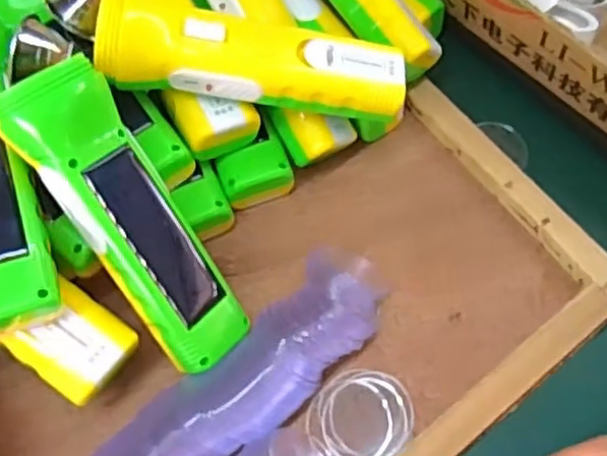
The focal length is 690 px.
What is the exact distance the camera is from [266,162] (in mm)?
411

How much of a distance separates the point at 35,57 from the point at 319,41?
14.6 cm

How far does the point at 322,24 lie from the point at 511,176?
0.498 ft

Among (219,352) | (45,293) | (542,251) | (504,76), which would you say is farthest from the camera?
(504,76)

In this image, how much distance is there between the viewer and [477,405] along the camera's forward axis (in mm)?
356

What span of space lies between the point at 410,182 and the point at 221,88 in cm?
13.5

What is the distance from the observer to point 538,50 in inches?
16.04

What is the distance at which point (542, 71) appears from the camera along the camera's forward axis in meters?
0.42

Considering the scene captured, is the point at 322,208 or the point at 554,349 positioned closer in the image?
the point at 554,349

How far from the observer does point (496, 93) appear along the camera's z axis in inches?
18.39

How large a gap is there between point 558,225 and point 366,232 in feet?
0.37

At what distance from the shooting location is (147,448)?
1.113ft

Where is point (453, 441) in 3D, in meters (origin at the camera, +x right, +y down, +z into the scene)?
(0.077, 0.107, 0.353)

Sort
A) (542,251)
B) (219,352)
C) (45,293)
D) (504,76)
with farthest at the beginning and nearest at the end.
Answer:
(504,76), (542,251), (219,352), (45,293)

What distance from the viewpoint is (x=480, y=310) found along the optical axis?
1.294 feet

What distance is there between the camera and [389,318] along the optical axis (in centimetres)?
39.6

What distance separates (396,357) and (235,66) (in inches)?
7.09

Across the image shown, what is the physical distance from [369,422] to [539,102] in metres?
0.24

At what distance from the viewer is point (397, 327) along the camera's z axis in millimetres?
393

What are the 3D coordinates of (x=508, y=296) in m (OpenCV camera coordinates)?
(0.120, 0.039, 0.396)

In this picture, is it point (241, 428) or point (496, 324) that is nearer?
point (241, 428)

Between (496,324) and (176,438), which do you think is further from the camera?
(496,324)

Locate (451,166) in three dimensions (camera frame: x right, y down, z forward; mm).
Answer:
(95, -39, 431)
